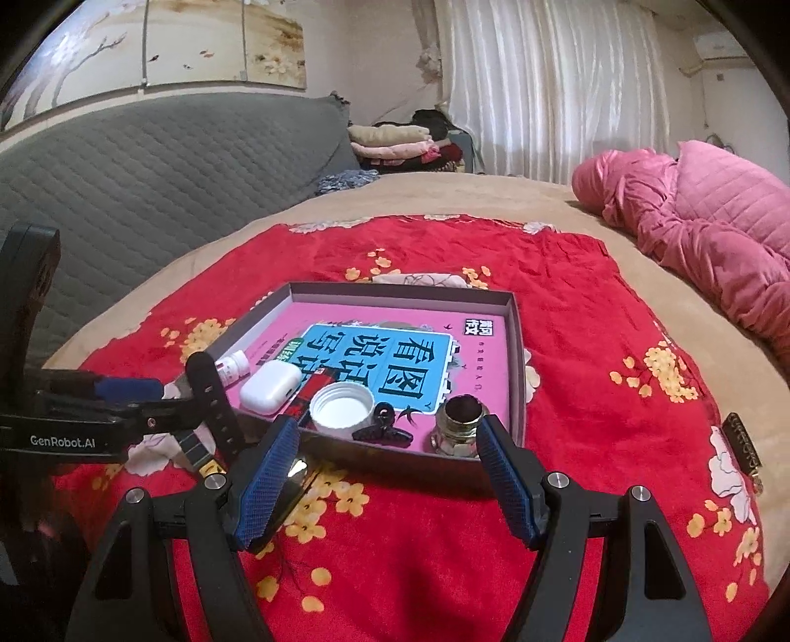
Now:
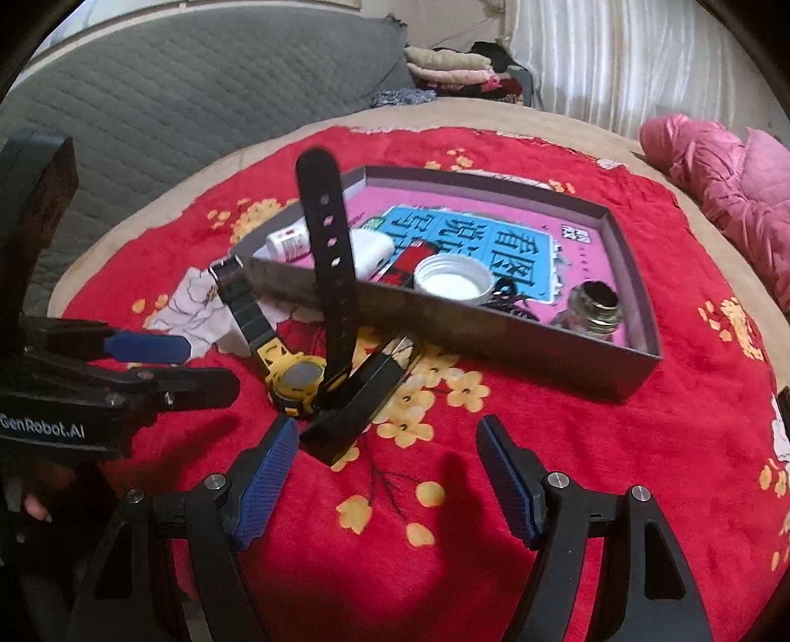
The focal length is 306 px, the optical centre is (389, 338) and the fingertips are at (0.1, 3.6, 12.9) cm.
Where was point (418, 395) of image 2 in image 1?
[315, 504]
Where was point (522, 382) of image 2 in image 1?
[398, 490]
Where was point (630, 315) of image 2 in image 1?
[514, 411]
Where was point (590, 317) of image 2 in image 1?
[454, 432]
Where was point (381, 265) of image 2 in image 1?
[290, 394]
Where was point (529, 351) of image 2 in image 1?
[401, 467]
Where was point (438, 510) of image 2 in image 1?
[327, 587]
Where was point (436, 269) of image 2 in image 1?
[331, 396]
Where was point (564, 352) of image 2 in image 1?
[428, 467]
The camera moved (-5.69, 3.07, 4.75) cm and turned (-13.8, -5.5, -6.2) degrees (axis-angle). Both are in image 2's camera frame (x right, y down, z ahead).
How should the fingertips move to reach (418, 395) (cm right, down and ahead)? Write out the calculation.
In image 1: (315, 504)
Lens distortion: too large to triangulate
Estimated depth ~ 16.1 cm
Right of the camera = (x - centre x) * depth / focal length = (418 - 389) * 16.1 / 306 = 1.5 cm
Down from the camera = (y - centre y) * depth / focal length = (395 - 338) * 16.1 / 306 = 3.0 cm
From the fingertips = (right, down, depth) - fingertips = (1.5, 3.0, 16.1) - (0.1, 3.6, 12.9) = (1.4, -0.6, 3.2) cm
Between the fingers? no
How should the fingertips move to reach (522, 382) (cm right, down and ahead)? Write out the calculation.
In image 1: (398, 490)
Lens distortion: too large to triangulate
Estimated depth ~ 15.6 cm
Right of the camera ~ 7.3 cm
Down from the camera ~ 2.4 cm
From the fingertips = (right, down, depth) - fingertips = (7.3, 2.4, 15.6) - (0.1, 3.6, 12.9) = (7.2, -1.2, 2.7) cm
Between the fingers? no
